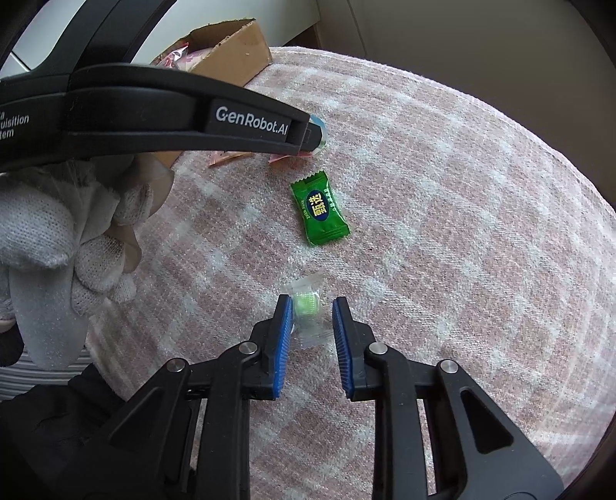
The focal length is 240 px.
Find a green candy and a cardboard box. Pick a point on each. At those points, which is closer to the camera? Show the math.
Green candy: at (323, 219), depth: about 14.1 cm
Cardboard box: at (240, 52), depth: about 17.3 cm
Comparison: 14.1 < 17.3
Answer: green candy
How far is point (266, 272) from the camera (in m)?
0.15
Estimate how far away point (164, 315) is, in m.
0.15
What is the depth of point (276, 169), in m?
0.17
